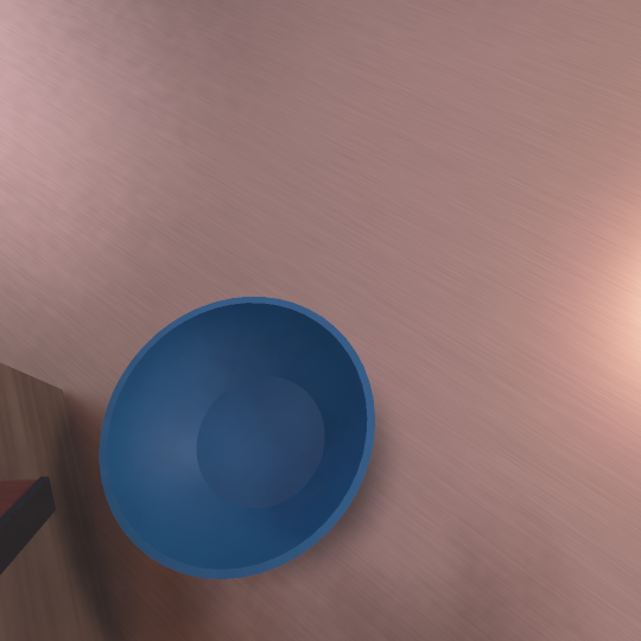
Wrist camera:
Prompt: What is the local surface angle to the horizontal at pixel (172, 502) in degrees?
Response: 52

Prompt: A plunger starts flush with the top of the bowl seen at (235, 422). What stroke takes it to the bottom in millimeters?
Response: 30

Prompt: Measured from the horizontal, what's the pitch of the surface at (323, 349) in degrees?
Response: 61

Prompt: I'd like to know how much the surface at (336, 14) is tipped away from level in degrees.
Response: 0

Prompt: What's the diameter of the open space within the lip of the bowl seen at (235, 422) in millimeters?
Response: 88

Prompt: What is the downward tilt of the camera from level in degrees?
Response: 64

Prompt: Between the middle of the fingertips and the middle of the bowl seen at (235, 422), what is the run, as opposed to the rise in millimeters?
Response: 55

